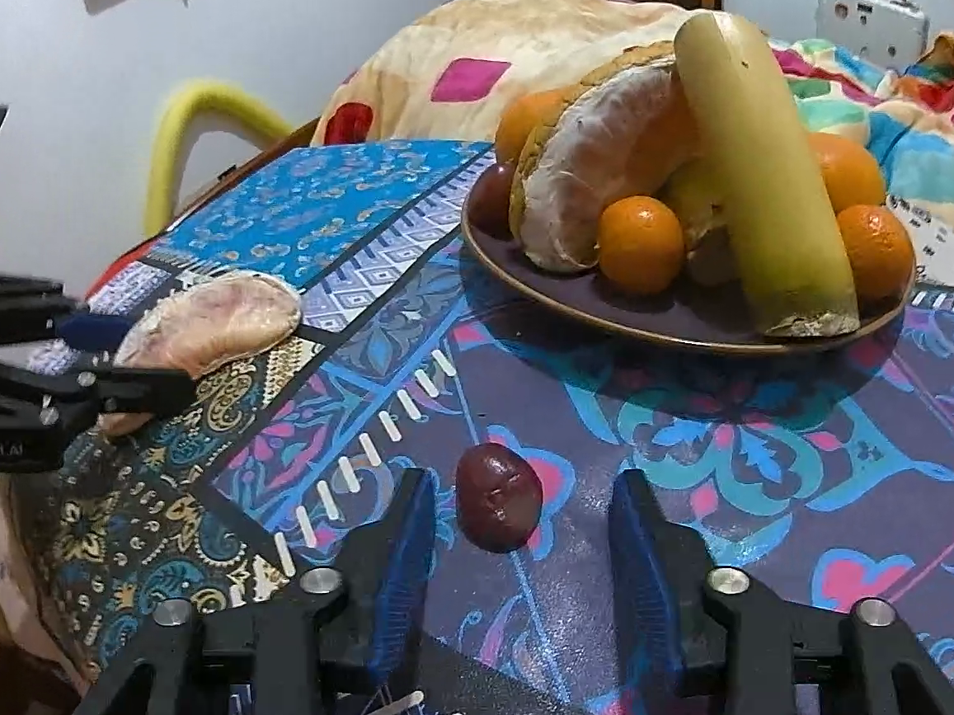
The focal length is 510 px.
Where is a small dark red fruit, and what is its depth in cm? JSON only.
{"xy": [497, 491], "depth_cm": 11.8}
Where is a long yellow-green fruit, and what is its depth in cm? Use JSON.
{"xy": [764, 176], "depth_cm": 12.8}
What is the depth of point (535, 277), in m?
0.177
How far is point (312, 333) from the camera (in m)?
0.192
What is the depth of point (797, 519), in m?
0.114
